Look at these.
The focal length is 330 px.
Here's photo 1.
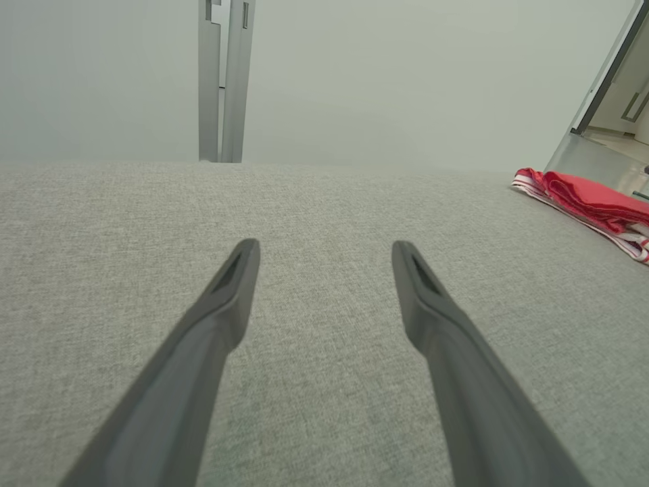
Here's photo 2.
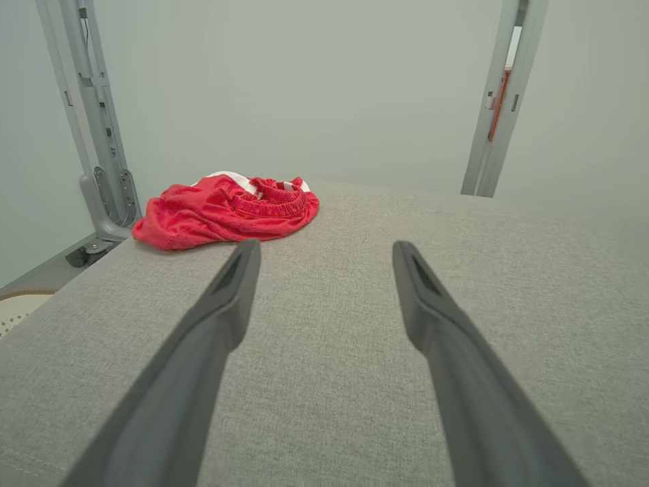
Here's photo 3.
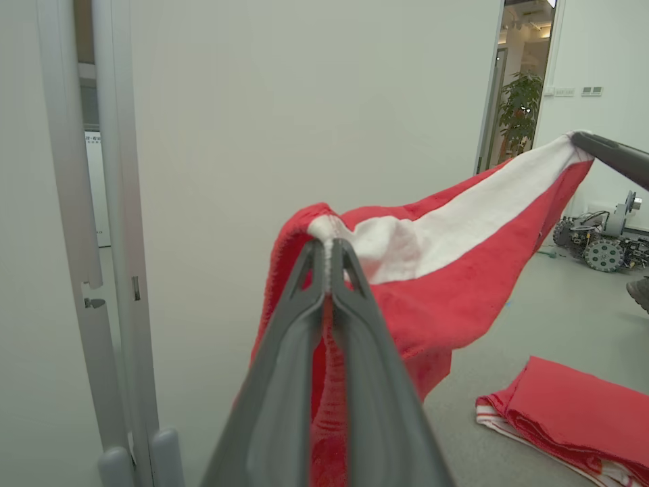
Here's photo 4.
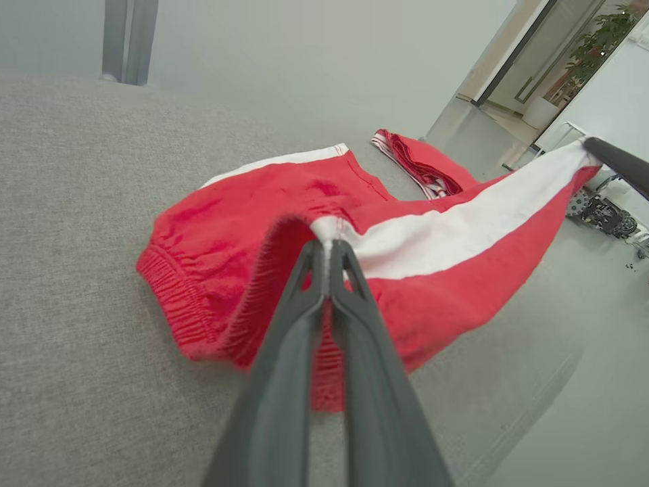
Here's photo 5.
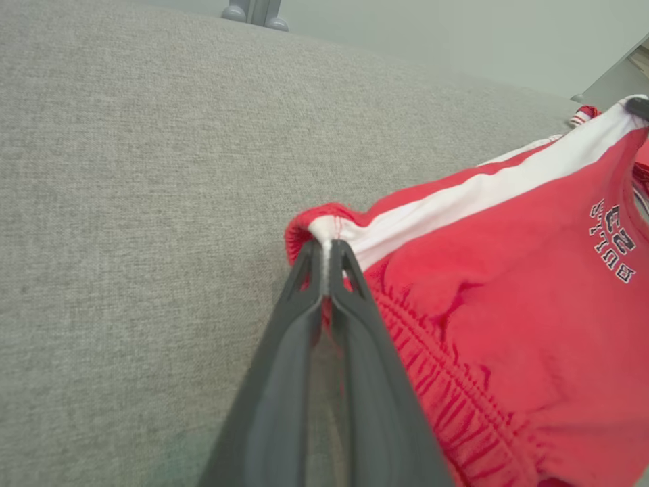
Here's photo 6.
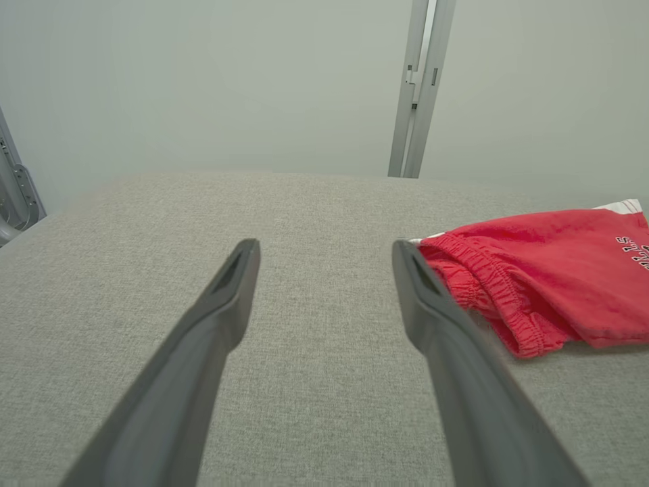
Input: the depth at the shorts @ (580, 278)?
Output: 9.4 in
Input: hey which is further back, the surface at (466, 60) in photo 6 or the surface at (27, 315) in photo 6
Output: the surface at (466, 60) in photo 6
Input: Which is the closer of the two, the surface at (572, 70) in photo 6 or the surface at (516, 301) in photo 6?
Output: the surface at (516, 301) in photo 6
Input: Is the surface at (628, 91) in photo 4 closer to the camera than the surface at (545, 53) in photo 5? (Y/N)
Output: N
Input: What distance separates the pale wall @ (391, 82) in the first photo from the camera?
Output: 25.6 in
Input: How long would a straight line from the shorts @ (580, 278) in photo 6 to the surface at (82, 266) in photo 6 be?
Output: 16.5 in
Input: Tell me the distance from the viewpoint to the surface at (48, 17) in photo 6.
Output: 25.8 in
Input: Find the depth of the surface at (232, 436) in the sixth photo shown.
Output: 7.6 in
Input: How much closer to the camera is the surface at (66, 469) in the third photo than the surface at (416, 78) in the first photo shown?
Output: 8.6 in
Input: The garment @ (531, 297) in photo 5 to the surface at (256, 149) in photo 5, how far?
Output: 6.8 in
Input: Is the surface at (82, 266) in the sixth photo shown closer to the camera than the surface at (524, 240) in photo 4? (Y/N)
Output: N
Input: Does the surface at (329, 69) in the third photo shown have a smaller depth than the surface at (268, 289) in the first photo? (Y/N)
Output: N
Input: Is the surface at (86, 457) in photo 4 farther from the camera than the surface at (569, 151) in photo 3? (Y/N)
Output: N
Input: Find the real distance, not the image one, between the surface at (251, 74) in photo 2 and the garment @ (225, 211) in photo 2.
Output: 22.7 in
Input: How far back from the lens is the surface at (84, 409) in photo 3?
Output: 17.6 in
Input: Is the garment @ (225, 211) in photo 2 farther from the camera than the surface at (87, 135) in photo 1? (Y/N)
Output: N
